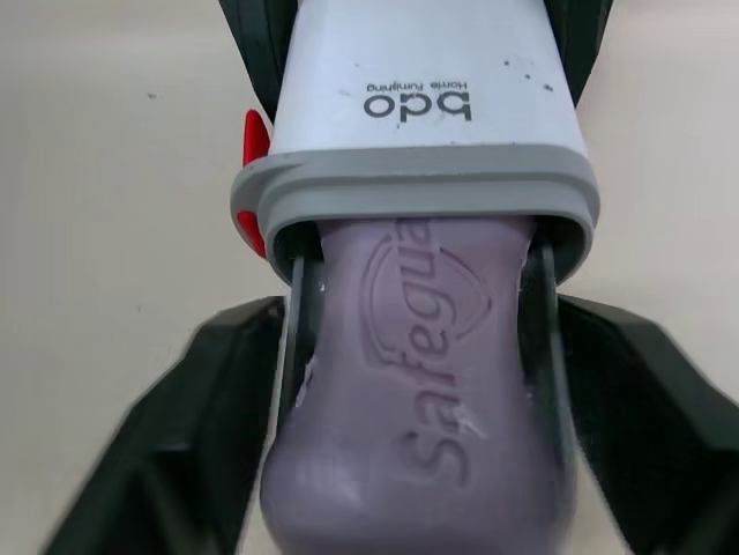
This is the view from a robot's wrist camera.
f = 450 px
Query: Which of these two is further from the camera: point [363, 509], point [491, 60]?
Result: point [491, 60]
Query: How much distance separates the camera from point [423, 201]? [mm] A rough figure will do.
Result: 79
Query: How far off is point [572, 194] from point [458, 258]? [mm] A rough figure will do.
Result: 23
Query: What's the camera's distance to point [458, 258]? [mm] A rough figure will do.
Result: 78
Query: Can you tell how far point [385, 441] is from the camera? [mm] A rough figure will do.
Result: 66
